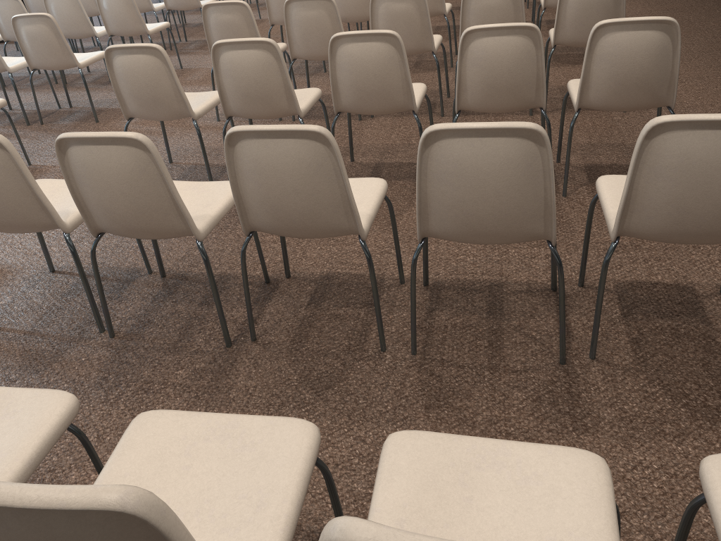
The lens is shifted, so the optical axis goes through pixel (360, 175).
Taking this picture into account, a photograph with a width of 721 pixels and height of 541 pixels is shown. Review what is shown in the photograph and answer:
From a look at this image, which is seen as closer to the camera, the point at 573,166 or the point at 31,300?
the point at 31,300

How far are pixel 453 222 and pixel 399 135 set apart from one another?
7.27 ft

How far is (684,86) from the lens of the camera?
14.4 ft

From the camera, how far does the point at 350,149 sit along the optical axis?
12.3 feet

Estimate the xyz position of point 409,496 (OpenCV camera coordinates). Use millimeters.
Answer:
(93, 610, 1170)

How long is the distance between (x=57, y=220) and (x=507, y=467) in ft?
5.98

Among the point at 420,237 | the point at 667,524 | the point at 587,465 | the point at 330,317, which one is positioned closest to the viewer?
the point at 587,465

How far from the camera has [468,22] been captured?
3973mm

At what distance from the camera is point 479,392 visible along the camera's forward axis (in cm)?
200

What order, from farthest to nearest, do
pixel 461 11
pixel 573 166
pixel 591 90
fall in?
pixel 461 11 → pixel 573 166 → pixel 591 90

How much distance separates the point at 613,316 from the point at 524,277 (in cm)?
39

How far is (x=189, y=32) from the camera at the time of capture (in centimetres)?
806

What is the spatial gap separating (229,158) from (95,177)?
46cm

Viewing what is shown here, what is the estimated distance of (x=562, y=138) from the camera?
12.4 ft

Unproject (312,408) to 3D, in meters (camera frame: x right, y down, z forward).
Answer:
(-0.16, 0.76, 2.01)

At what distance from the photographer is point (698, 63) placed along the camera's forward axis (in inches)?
190

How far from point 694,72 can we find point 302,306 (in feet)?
12.2

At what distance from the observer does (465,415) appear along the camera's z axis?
1.92 meters

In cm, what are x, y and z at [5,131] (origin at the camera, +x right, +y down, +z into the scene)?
(-287, -35, 500)

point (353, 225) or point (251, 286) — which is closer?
point (353, 225)

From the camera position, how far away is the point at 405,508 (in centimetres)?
115

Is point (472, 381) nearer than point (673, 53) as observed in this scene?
Yes

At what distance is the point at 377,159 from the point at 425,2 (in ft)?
3.55
